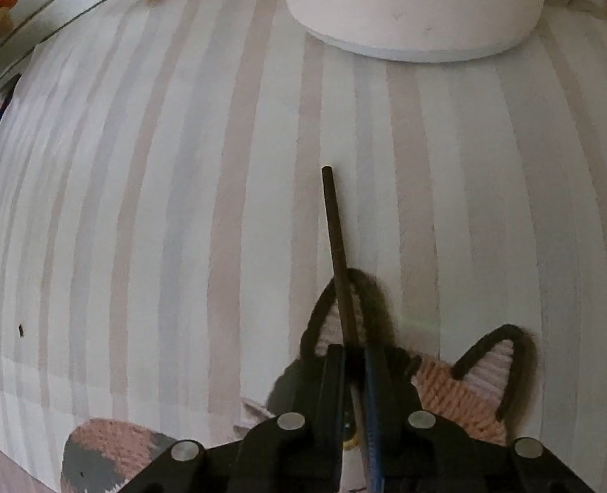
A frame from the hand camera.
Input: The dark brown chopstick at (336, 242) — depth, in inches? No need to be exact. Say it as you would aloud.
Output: five inches
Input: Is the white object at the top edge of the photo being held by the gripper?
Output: No, the gripper isn't holding the white object.
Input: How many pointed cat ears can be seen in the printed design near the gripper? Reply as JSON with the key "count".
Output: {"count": 2}
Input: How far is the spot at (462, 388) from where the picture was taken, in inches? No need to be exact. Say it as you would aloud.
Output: four inches
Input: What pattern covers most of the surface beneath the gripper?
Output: Pale pink, grey and white stripes
